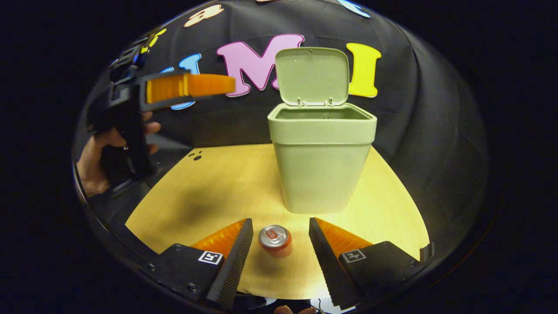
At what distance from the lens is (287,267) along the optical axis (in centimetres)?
21.8

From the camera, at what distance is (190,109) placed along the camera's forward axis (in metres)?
0.553

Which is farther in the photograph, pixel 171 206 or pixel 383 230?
pixel 171 206

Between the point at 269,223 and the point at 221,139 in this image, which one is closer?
the point at 269,223

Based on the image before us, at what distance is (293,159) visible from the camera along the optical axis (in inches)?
9.67

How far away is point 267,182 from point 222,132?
0.415 metres

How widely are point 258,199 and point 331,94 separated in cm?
40.4

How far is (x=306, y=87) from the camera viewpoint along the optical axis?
0.317 m

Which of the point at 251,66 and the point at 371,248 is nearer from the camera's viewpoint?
the point at 371,248

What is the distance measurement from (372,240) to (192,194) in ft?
1.989

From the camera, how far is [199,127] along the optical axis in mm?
655

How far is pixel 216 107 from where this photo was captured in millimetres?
556

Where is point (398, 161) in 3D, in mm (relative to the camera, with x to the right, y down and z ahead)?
(670, -6, 568)

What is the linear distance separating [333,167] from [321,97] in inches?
8.93

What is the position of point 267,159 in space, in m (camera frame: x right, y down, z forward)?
(-0.051, -0.011, 0.602)

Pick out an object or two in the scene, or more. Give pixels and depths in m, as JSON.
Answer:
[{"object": "pale green bin", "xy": [321, 161], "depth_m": 0.234}, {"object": "wooden desktop", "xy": [209, 191], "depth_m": 0.463}, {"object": "orange pop can", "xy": [274, 240], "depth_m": 0.189}]

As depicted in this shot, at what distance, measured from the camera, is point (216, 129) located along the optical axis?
66.8cm

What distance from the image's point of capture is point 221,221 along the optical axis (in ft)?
1.138
